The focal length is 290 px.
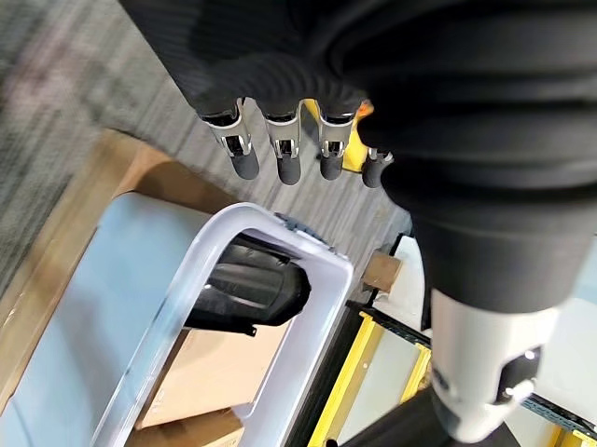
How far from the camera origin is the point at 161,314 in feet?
0.896

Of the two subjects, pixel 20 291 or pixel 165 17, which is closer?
pixel 165 17

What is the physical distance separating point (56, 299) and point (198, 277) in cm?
30.9

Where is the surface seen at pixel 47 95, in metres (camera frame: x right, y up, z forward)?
(-0.432, 0.244, 0.487)

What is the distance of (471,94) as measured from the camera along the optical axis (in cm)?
4.5

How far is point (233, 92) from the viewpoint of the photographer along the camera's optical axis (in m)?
0.085

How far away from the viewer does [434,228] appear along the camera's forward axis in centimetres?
6.1

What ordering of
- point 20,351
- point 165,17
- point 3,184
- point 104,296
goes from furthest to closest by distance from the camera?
1. point 3,184
2. point 20,351
3. point 104,296
4. point 165,17

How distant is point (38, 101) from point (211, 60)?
61.6 cm

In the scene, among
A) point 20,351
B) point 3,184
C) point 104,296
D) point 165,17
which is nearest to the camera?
point 165,17

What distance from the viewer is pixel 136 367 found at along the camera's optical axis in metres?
0.270

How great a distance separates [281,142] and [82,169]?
1.698 ft

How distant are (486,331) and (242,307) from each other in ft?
1.470

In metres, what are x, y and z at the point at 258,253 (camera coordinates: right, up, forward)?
(-0.075, -0.022, 0.476)

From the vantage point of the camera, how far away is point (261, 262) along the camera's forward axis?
0.487 m

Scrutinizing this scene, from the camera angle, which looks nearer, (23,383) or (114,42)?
(23,383)

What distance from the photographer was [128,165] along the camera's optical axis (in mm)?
460

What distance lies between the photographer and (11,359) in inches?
16.93

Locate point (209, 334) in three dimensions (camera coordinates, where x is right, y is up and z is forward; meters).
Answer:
(-0.144, -0.143, 0.442)

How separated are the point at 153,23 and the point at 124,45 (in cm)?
64.4

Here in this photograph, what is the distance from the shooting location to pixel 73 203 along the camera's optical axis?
485 mm

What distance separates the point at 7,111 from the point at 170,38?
0.614 metres

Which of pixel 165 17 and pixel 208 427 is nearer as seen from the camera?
pixel 165 17
